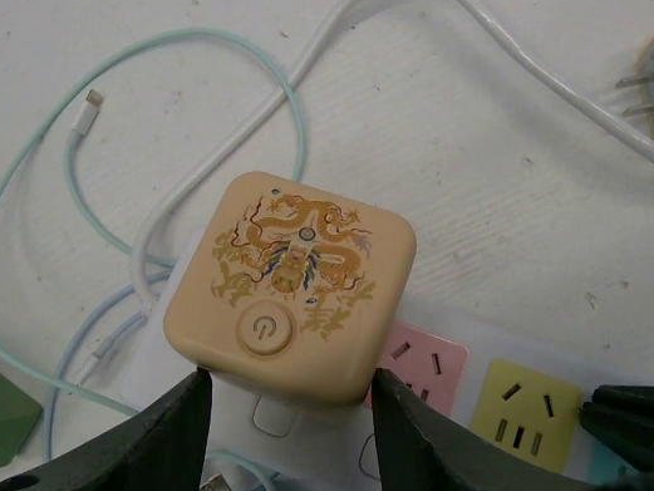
Which vertical direction in the image is the beige cube plug from the white power strip? Answer up or down. -> up
Is the beige cube plug narrow enough for a parallel gripper with a 7 cm stroke? (Y/N) -> Y
When the beige cube plug is the comparison point, does the white power strip sit farther from the camera or closer to it? -> farther
